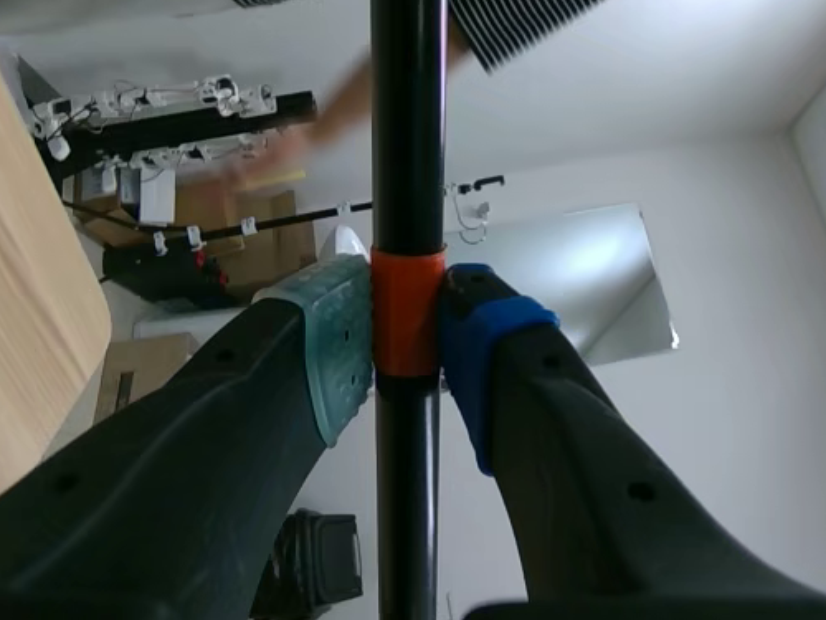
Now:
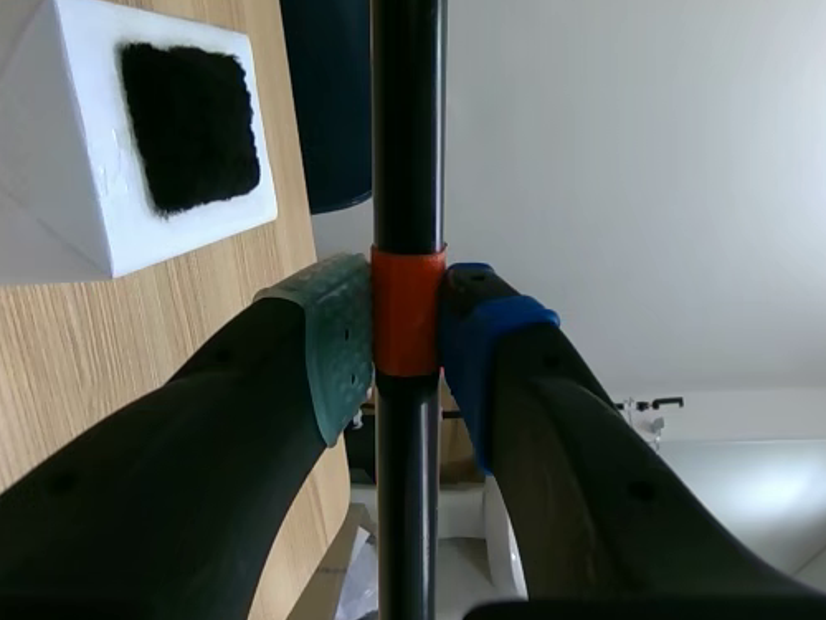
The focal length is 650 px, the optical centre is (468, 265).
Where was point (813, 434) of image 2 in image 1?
[623, 199]
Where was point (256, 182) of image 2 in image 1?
out of view
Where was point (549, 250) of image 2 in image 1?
[349, 28]
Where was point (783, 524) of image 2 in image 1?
[599, 284]
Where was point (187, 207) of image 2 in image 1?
out of view
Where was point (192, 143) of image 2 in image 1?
out of view
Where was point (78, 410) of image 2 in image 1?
out of view
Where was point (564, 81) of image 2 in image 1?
out of view
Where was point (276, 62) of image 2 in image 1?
out of view
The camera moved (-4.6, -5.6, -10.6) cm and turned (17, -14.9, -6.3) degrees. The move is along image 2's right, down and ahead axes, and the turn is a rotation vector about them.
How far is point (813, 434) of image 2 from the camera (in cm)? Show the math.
Match in image 1: (623, 199)
Lens distortion: small
With the camera's turn undone = (623, 199) rotated by (-17, 14.9, 6.3) degrees = (820, 428)
Parallax in x = 820 - 813 = 7 px, too small to triangulate
Depth by eye: about 237.3 cm
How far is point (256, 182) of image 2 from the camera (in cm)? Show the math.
Match in image 1: out of view, so can't triangulate
Depth by eye: about 36.3 cm
